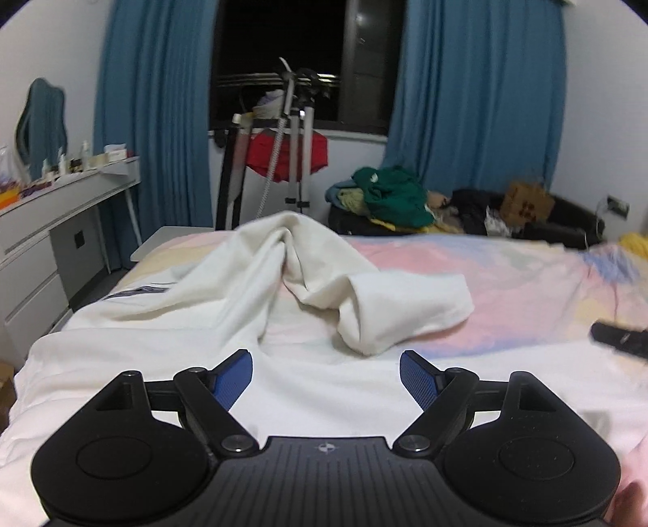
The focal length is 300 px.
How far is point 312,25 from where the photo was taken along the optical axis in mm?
1492

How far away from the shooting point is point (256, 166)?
137.3 cm

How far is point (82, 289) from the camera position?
1.526 metres

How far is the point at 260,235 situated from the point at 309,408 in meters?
0.290

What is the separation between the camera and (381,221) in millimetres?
1431

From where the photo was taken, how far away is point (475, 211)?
1457mm

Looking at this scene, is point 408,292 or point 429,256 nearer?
point 408,292

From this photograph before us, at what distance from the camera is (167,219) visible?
176.7 cm

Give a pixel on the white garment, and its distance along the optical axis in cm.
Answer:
(258, 284), 40.4 cm

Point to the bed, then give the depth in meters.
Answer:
[506,276], 0.656 meters

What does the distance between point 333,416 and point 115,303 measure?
1.208 feet

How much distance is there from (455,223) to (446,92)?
882 mm

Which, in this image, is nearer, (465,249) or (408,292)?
(408,292)

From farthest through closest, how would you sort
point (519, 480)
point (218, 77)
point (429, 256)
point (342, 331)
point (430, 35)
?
point (218, 77) → point (430, 35) → point (429, 256) → point (342, 331) → point (519, 480)

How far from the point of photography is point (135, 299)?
406mm

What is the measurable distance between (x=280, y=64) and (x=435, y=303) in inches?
46.88

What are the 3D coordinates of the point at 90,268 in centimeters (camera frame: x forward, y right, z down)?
(161.3, -164.3, -10.4)

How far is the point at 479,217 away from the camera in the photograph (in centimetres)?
142.7

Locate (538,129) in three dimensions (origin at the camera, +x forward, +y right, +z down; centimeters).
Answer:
(162.6, 156.4, -114.2)
